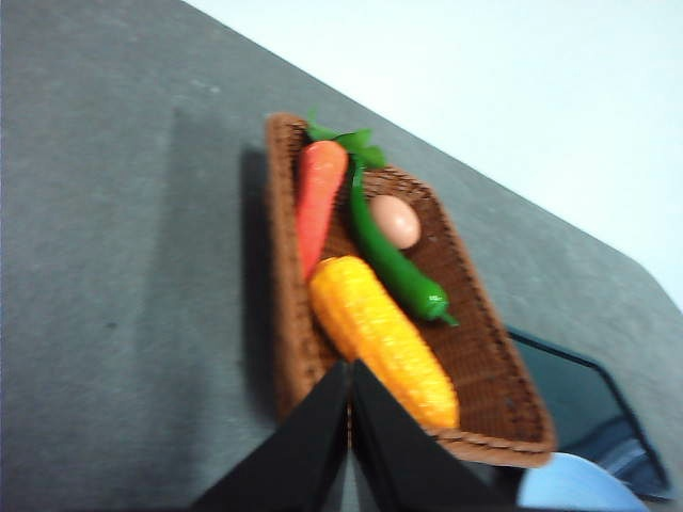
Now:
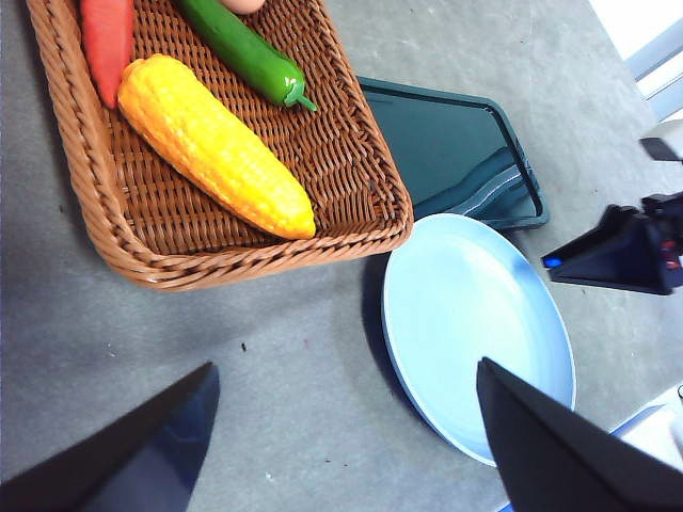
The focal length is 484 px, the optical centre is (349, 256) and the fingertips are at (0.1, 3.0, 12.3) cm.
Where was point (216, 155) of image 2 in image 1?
[383, 338]
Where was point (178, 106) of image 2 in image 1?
[360, 294]
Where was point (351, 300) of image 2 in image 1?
out of view
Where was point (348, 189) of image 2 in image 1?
[485, 401]
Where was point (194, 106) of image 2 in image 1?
[372, 296]
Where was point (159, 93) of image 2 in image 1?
[347, 282]
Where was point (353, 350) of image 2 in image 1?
out of view
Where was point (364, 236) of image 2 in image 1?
[512, 444]
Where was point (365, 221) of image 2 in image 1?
[504, 433]
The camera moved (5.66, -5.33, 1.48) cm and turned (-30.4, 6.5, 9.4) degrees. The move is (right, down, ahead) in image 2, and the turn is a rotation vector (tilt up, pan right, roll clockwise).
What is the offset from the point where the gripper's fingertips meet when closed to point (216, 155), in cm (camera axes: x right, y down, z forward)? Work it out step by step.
Same point in image 1: (383, 338)
Lens distortion: small
Corrected for the turn = (383, 338) rotated by (30.4, -6.5, -9.4) degrees = (319, 71)
Shift in x = 319 - 216 = 103 px
Pixels from centre = 319 - 349 = -30 px
Depth = (focal length × move right - pixels from centre × move ahead) / shift = (484 × 5.66 - (-30) × 1.48) / 103 = (2739.44 - (-44.4)) / 103 = 2783.84 / 103 = 27.0 cm
Right of the camera = (x - centre x) × depth / focal length = (216 - 349) × 27.0 / 484 = -7.4 cm
Down from the camera = (y - centre y) × depth / focal length = (155 - 256) × 27.0 / 484 = -5.6 cm
Offset = (right, down, depth) - fingertips = (-7.4, -5.6, 27.0) - (0.1, 3.0, 12.3) = (-7.5, -8.6, 14.7) cm
Would closing now pinch that exact spot? no
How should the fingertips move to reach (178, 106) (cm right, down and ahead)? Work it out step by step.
Same point in image 1: (360, 294)
Lens distortion: small
Corrected for the turn = (360, 294) rotated by (30.4, -6.5, -9.4) degrees = (286, 24)
Shift in x = 286 - 178 = 108 px
Pixels from centre = 286 - 349 = -63 px
Depth = (focal length × move right - pixels from centre × move ahead) / shift = (484 × 5.66 - (-63) × 1.48) / 108 = (2739.44 - (-93.24)) / 108 = 2832.68 / 108 = 26.2 cm
Right of the camera = (x - centre x) × depth / focal length = (178 - 349) × 26.2 / 484 = -9.3 cm
Down from the camera = (y - centre y) × depth / focal length = (106 - 256) × 26.2 / 484 = -8.1 cm
Offset = (right, down, depth) - fingertips = (-9.3, -8.1, 26.2) - (0.1, 3.0, 12.3) = (-9.4, -11.1, 13.9) cm
Would closing now pinch that exact spot? no
